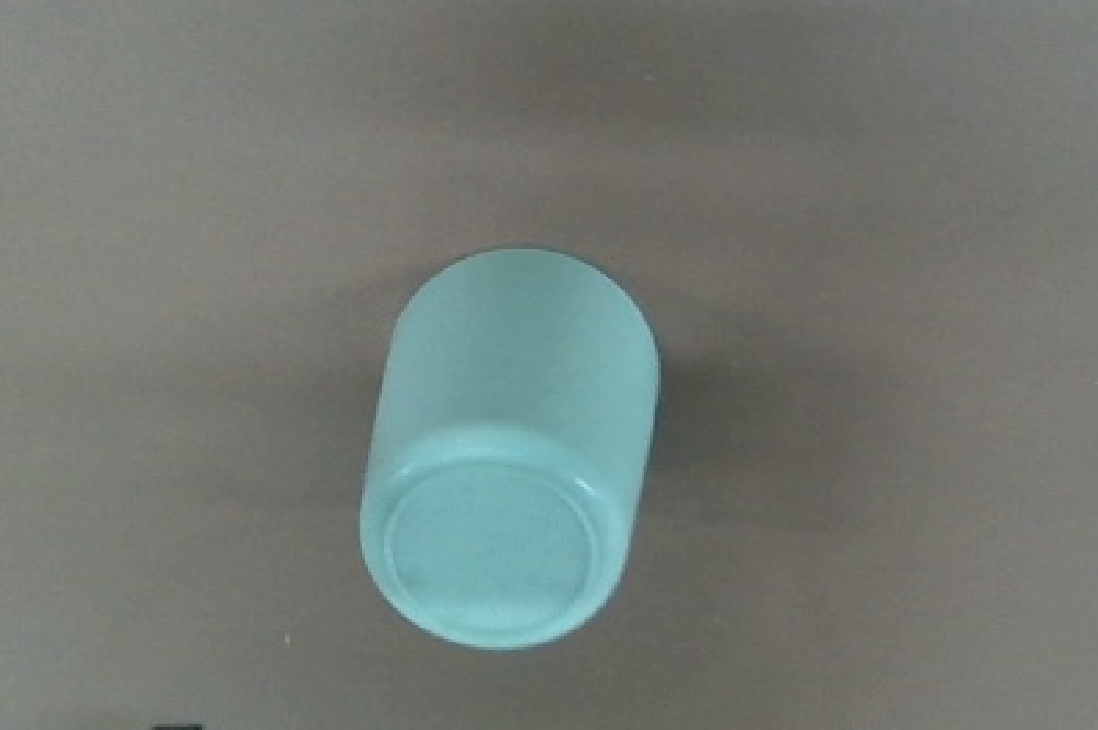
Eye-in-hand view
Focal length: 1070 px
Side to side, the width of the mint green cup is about 6.0 cm.
